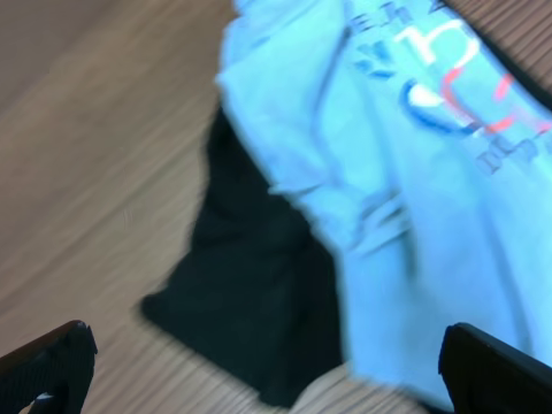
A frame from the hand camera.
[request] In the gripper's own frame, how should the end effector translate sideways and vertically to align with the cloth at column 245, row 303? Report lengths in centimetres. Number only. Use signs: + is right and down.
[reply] -1.7, 11.5
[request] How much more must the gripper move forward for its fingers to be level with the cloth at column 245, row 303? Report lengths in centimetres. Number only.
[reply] 15.7
